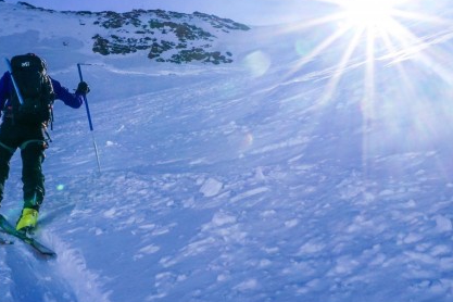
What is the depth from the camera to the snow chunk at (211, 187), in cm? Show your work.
Edges: (199, 188), (223, 188)
True size across the view ≈ 28.9 cm
Apparent size = 223 - 199 = 24 px
Focal length ≈ 380 px
Distance = focal length * true size / apparent size = 380 * 28.9 / 24 = 457.6 cm
